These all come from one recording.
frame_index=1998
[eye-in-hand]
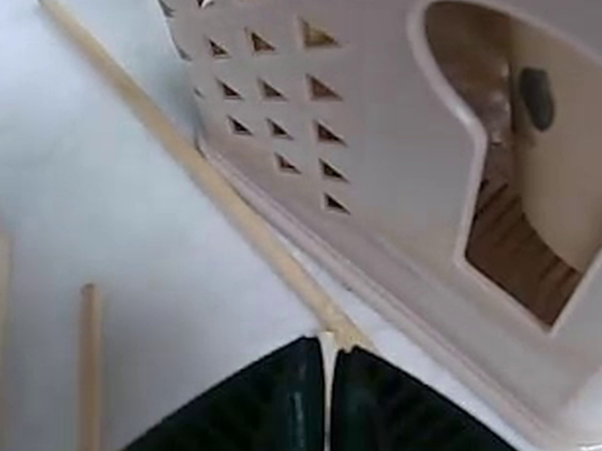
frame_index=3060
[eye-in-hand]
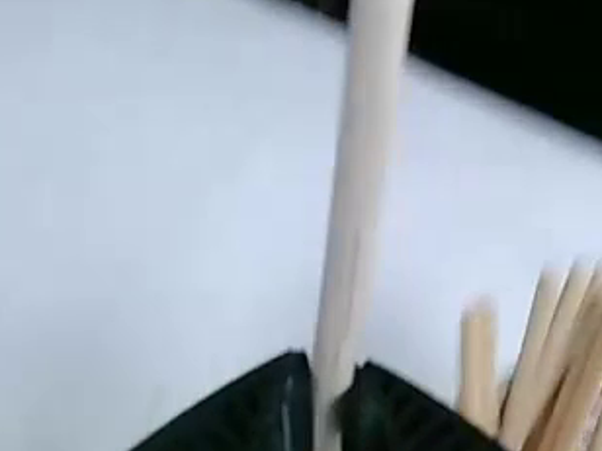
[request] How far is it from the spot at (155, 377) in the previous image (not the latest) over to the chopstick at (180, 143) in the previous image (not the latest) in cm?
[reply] 6.6 cm
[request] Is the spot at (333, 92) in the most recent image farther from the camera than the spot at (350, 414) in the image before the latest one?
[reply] yes
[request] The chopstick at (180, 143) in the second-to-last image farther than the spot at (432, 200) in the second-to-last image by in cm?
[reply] 9.0 cm
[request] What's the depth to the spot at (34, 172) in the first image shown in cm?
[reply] 25.1 cm
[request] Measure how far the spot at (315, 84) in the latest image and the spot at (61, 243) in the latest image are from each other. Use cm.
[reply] 18.0 cm
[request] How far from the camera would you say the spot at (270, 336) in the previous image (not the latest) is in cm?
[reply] 22.4 cm
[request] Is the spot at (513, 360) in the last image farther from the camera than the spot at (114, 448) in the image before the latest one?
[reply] yes
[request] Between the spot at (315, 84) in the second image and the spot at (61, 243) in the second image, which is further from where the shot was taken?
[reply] the spot at (315, 84) in the second image
